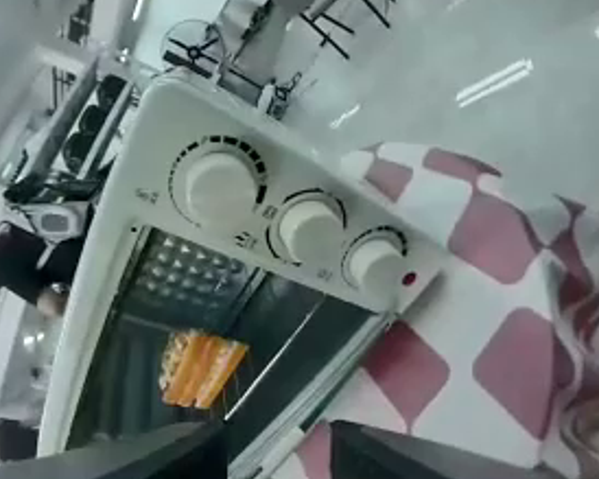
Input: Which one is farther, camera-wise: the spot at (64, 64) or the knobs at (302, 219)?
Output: Looks like the spot at (64, 64).
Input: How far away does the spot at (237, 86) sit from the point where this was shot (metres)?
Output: Roughly 3.86 m.
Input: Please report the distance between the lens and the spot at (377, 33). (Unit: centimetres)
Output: 222 cm, roughly.
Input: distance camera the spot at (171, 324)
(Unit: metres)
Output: 0.52 m or so.
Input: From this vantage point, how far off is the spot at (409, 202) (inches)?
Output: Roughly 14 in.
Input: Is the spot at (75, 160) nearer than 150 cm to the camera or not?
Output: nope
